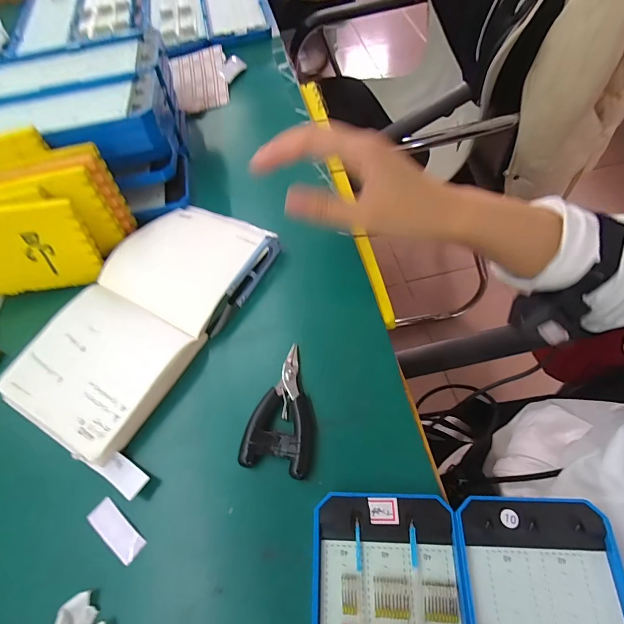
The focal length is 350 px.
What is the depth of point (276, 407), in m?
0.259
